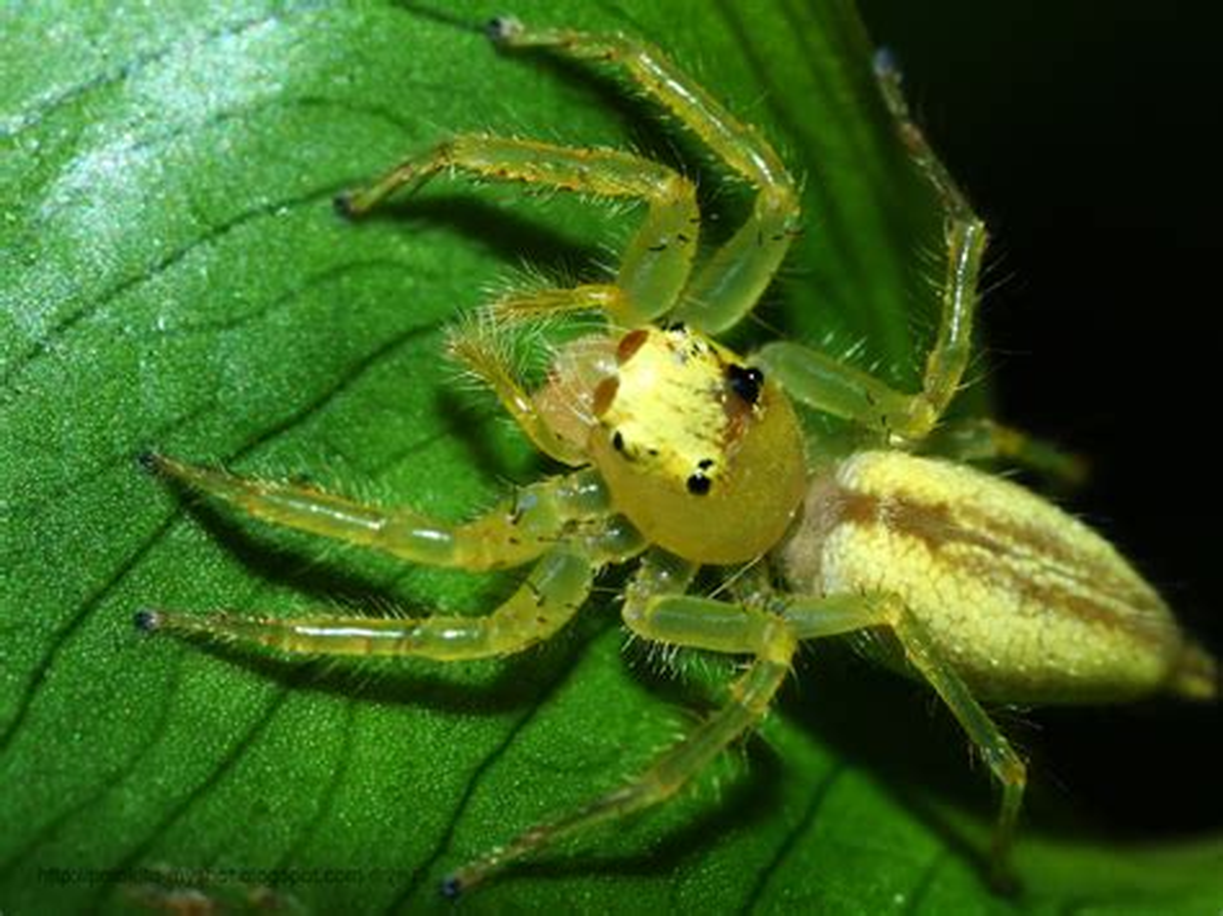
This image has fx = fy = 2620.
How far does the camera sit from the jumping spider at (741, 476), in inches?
1.7 in

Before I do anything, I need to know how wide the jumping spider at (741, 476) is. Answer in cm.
1.6 cm

